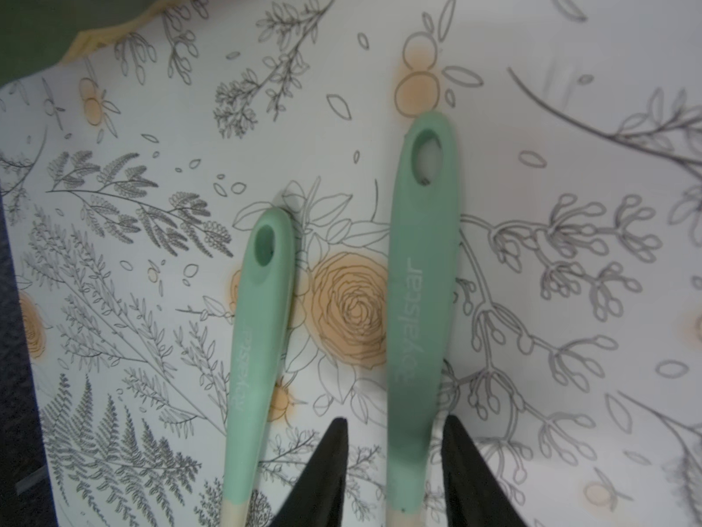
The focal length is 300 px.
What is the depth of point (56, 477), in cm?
19.6
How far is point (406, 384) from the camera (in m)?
0.090
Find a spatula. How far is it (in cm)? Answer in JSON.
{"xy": [420, 297], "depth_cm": 8.4}
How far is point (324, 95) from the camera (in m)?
0.092
